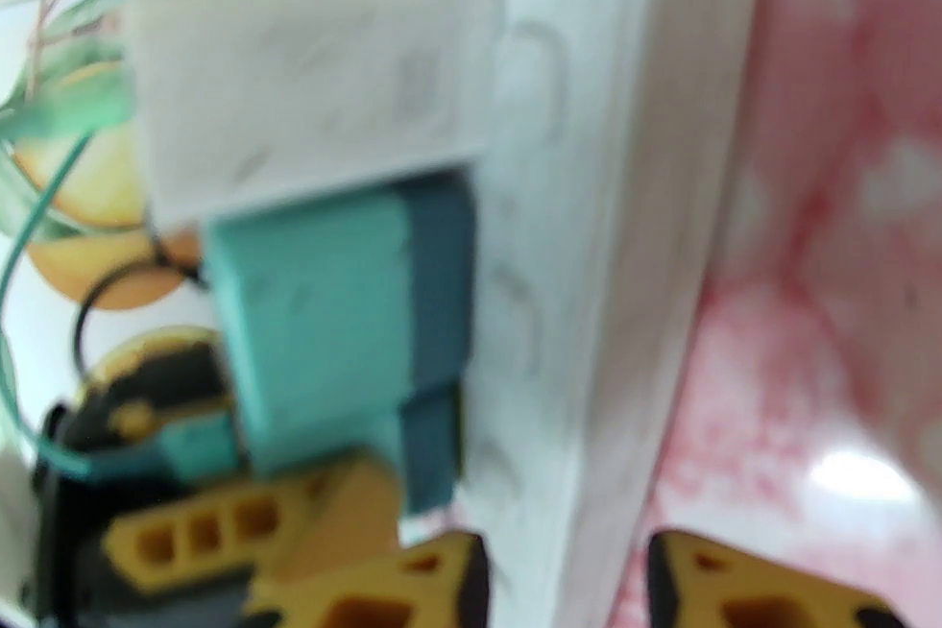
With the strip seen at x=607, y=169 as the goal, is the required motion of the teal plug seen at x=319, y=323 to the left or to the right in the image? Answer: right
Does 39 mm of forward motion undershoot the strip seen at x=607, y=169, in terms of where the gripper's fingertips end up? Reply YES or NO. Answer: NO
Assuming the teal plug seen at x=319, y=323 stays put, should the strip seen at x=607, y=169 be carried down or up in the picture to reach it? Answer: down
